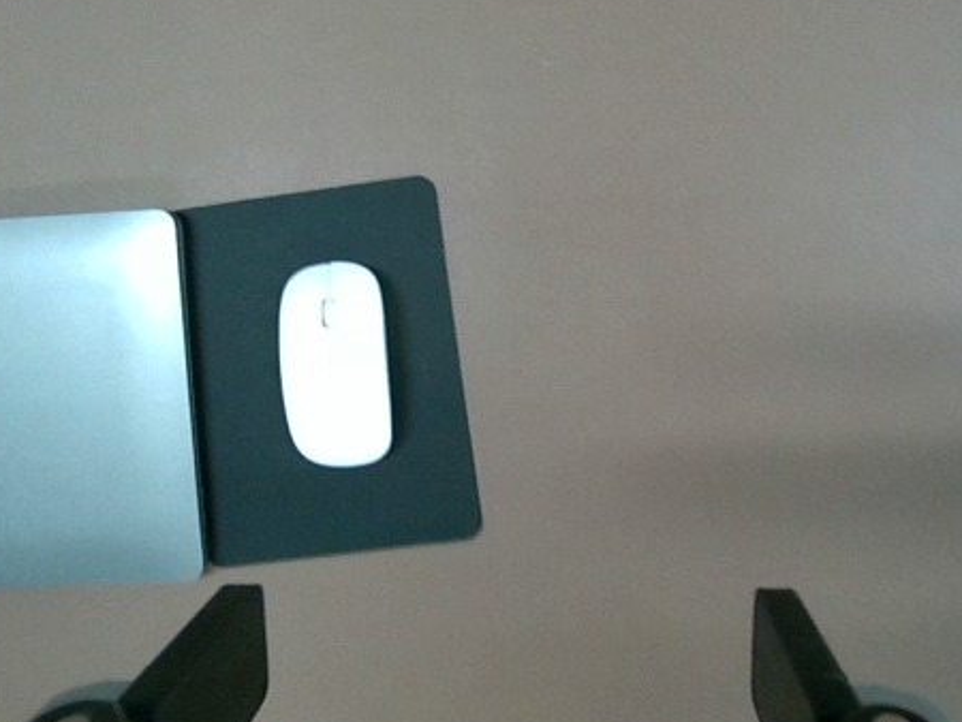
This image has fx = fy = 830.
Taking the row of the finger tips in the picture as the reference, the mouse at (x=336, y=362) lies above it.
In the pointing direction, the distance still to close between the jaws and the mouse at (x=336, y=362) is 11.7 in.
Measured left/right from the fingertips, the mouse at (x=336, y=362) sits 4.5 in left.
